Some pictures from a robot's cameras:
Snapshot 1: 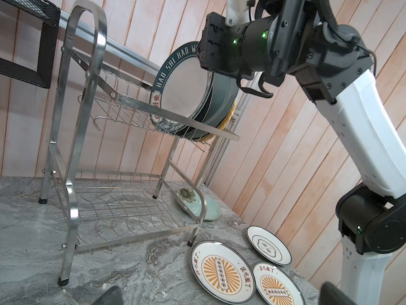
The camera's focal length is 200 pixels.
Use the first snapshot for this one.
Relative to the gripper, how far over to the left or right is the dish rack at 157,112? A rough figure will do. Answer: The off-center distance of the dish rack at 157,112 from the gripper centerline is 4 inches left.
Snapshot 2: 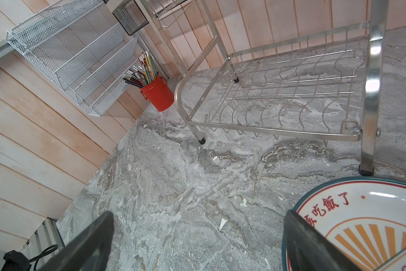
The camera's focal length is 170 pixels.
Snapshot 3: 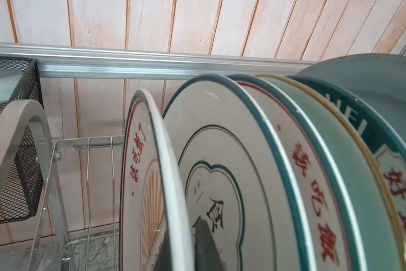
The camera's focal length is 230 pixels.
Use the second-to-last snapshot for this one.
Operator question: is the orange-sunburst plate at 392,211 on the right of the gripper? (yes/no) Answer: Yes
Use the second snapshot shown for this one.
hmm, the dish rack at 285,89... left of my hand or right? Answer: Relative to the gripper, the dish rack at 285,89 is on the right.
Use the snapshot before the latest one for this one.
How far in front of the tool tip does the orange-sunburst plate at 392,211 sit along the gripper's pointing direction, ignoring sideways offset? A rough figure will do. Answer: Counting only the direction the gripper points, the orange-sunburst plate at 392,211 is ahead of the jaw tips by 3 inches.
